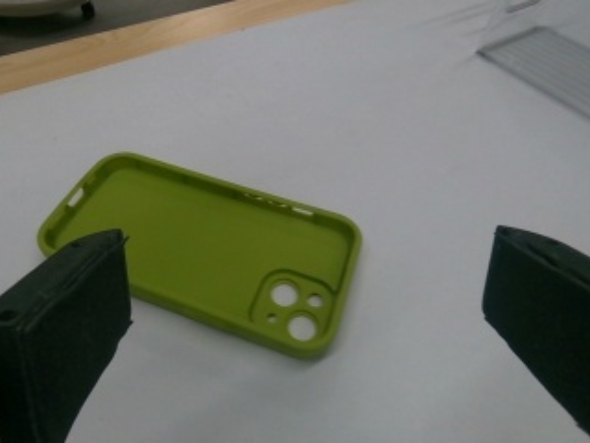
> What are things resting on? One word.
Table
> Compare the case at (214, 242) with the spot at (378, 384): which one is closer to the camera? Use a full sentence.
Between the case at (214, 242) and the spot at (378, 384), the one that comes first in depth is the spot at (378, 384).
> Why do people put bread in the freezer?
Freezing bread keeps it from going stale or moldy for longer.
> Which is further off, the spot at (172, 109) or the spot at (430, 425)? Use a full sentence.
As for the spot at (172, 109) and the spot at (430, 425), the farther away is the spot at (172, 109).
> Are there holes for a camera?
Yes, in one corner.
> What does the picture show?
An empty green phone case lies on a white table between two dark gripper fingers.
